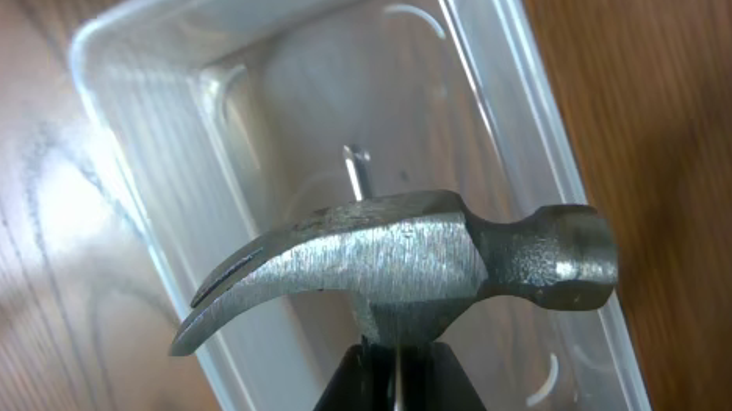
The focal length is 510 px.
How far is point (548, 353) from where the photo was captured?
0.333 metres

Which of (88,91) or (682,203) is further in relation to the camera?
(682,203)

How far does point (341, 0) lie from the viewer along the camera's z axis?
28.5cm

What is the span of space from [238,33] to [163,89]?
53 mm

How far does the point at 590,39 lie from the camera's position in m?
0.297

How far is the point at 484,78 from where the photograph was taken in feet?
0.994

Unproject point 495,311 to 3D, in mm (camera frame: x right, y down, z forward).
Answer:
(85, 70, 329)

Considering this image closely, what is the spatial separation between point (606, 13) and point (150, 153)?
0.268 meters

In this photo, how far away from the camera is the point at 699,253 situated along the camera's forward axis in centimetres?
31.7

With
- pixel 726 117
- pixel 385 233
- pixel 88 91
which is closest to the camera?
pixel 385 233

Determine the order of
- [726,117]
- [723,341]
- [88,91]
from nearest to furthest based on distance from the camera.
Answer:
[88,91] → [726,117] → [723,341]

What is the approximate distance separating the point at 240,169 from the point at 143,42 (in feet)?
0.336

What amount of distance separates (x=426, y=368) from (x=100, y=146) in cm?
30.3

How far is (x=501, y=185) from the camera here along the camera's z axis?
31.4 cm

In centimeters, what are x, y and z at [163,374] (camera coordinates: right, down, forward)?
(-13.5, 11.3, 34.7)

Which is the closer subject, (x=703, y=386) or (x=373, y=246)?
(x=373, y=246)

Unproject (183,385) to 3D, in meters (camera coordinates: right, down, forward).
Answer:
(-0.122, 0.121, 0.348)

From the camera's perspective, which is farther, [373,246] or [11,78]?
[11,78]

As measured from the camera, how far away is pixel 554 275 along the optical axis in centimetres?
7.9

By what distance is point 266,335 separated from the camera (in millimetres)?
337

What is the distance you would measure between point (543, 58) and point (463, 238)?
25.8 centimetres

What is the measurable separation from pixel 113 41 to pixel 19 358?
24.8 centimetres

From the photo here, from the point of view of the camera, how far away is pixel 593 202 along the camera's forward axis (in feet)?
1.032
